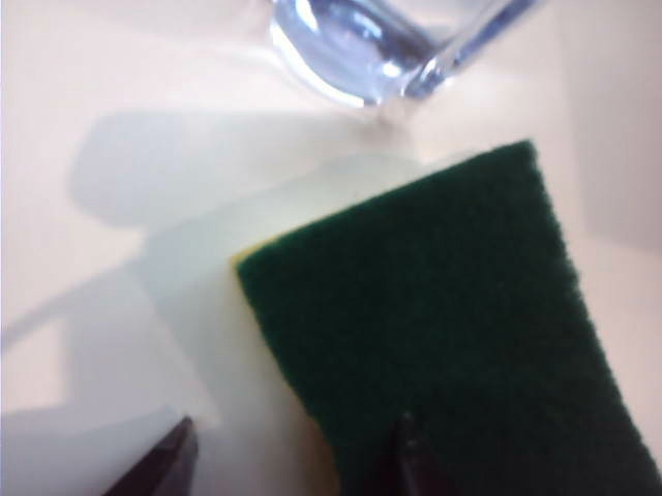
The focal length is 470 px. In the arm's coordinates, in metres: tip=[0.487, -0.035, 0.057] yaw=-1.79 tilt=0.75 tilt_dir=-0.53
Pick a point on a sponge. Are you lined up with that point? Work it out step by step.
Sponge: at (435, 331)
Spot straight below the gripper: (281, 423)
Error right in the image ≈ 0.031 m
Error up in the image ≈ 0.021 m
Image right, in the arm's axes = (cos(yaw), sin(yaw)) = (cos(-1.79), sin(-1.79)) = (-0.217, -0.976)
Image up, in the arm's axes = (-sin(yaw), cos(yaw)) = (0.976, -0.217)
Move = error right × image right + error up × image up = 0.031 × (-0.217, -0.976) + 0.021 × (0.976, -0.217) = (0.014, -0.035) m
Goal = tip + move = (0.487, -0.035) + (0.014, -0.035) = (0.501, -0.070) m
Distance to move = √(0.014² + (-0.035)²) = 0.038 m
Lined up (within 0.02 m)? 0.038 ≥ 0.02, so no
